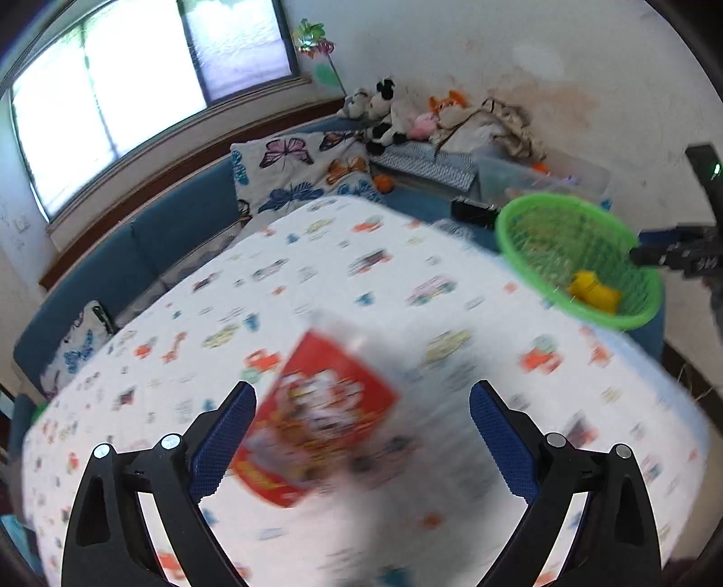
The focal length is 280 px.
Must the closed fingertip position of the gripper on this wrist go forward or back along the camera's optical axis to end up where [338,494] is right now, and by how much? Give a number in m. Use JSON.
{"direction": "forward", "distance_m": 0.033}

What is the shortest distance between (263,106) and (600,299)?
6.489 ft

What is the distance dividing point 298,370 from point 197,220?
42.73 inches

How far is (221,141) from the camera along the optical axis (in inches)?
42.12

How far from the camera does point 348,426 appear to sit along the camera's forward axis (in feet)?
0.481

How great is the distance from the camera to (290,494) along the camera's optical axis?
13.5 cm

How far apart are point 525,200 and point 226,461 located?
46.7 centimetres

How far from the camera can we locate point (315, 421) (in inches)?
5.57

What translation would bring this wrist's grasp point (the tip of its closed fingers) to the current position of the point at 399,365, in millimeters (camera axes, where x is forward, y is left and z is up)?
(98, -33, -14)

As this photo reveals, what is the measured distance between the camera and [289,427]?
141 millimetres

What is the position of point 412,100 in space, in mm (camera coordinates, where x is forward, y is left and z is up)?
(1003, -236, 954)

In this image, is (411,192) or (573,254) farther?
(411,192)

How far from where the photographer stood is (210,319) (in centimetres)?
31.8

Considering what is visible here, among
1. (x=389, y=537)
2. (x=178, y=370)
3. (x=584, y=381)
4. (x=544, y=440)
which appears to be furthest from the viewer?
(x=178, y=370)

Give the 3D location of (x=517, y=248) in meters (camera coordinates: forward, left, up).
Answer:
(0.406, -0.262, 0.099)

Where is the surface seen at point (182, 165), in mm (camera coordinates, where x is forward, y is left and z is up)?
(1014, 866, 689)

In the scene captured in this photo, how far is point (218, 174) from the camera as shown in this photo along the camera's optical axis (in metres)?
0.927

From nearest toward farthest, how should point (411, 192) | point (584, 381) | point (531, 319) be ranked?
point (584, 381)
point (531, 319)
point (411, 192)

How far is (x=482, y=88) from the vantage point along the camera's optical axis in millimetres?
740

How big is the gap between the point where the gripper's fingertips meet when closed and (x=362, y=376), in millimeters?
20

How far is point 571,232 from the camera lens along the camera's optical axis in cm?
37.4

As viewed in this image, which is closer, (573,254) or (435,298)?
(435,298)

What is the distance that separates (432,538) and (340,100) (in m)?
1.786

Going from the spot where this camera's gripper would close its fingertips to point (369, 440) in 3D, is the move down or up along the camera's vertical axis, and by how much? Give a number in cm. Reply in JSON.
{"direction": "down", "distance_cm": 6.3}

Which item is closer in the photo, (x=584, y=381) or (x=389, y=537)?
(x=389, y=537)

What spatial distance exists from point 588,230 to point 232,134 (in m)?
1.472

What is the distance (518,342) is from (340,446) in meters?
0.173
